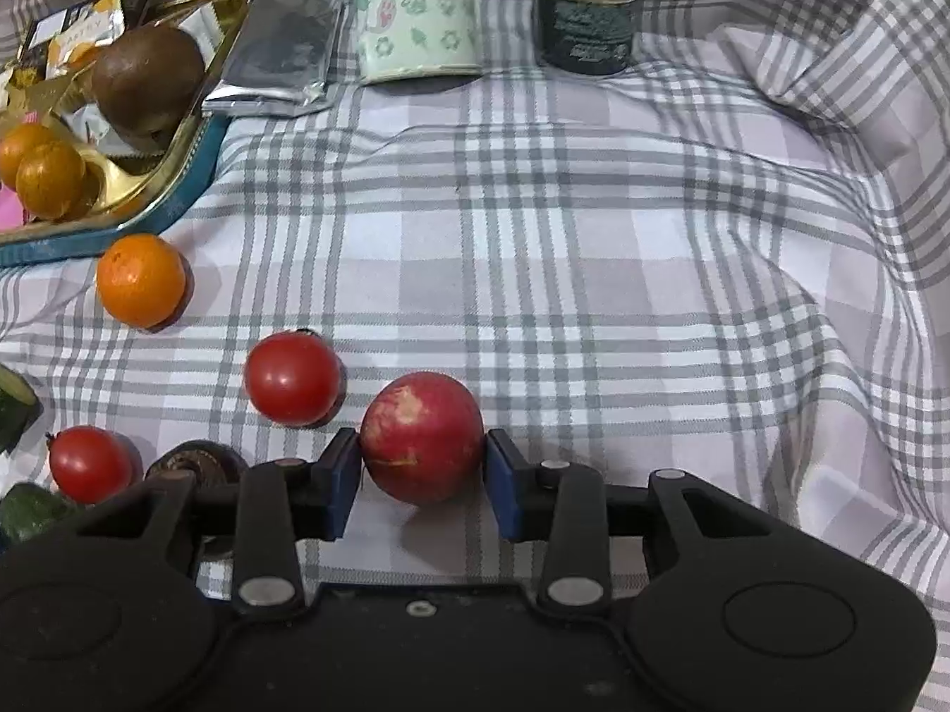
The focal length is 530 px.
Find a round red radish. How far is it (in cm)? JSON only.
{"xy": [420, 436], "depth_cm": 12.5}
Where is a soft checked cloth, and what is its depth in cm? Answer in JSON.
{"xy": [623, 245], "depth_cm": 20.4}
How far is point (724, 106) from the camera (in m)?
0.227
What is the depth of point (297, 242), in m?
0.223
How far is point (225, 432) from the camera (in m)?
0.187
